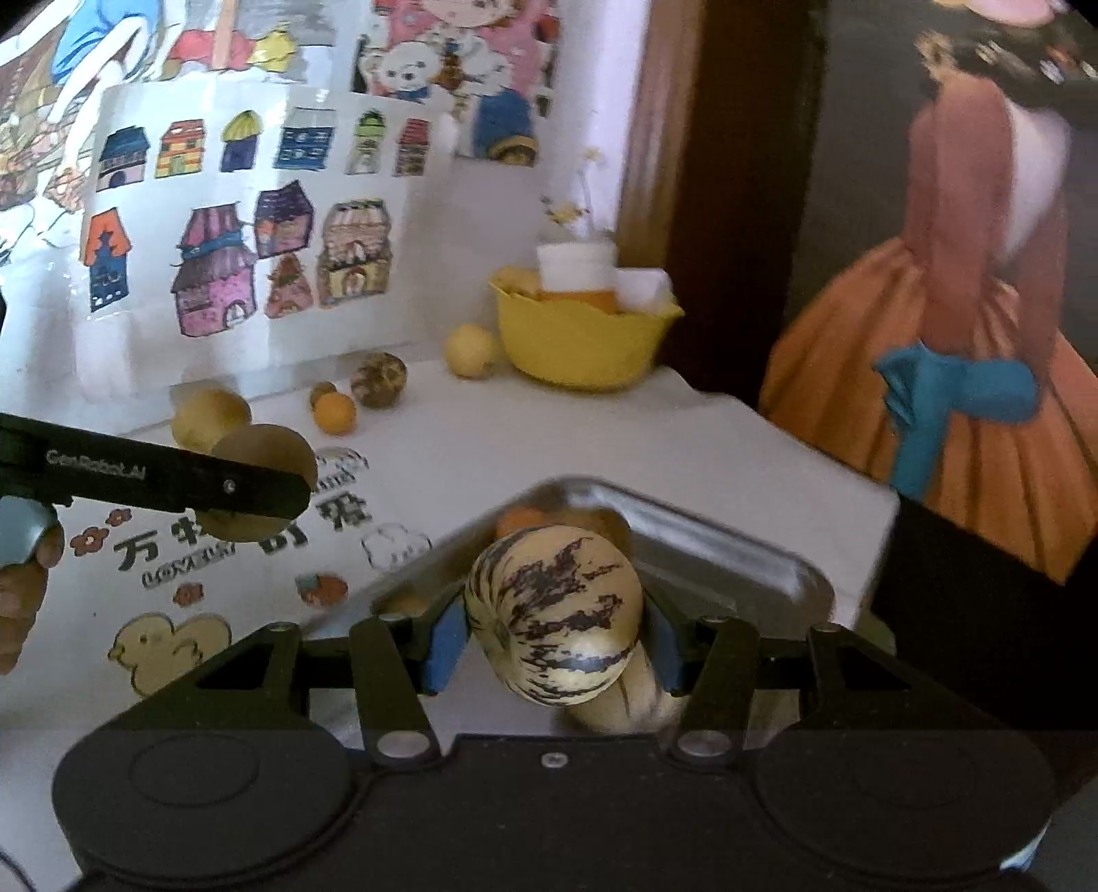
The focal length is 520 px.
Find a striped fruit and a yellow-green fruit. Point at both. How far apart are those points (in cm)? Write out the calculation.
Striped fruit: pixel (554, 602), depth ≈ 11.7 cm
Yellow-green fruit: pixel (471, 345), depth ≈ 51.0 cm
Offset across the image ≈ 18.1 cm
Depth offset = 51.0 - 11.7 = 39.3 cm
Distance = √(offset across the image² + depth offset²) = √(18.1² + 39.3²) = 43.3 cm
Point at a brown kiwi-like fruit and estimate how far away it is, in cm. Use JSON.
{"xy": [272, 447], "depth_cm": 19.5}
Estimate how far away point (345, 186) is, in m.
0.39
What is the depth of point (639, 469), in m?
0.41
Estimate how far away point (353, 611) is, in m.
0.23
